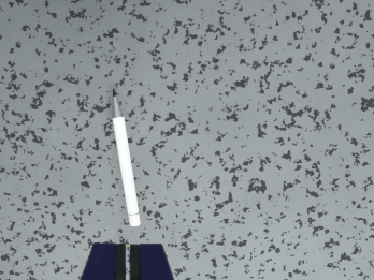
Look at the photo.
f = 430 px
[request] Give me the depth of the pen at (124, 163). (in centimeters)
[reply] 27.2 centimeters
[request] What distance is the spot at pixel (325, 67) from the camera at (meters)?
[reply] 0.284 meters
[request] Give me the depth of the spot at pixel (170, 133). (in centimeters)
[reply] 28.0 centimeters
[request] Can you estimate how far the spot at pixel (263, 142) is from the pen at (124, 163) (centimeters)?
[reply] 9.0 centimeters
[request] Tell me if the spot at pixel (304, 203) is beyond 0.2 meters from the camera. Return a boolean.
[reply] true
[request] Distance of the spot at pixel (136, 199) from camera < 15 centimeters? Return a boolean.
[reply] false
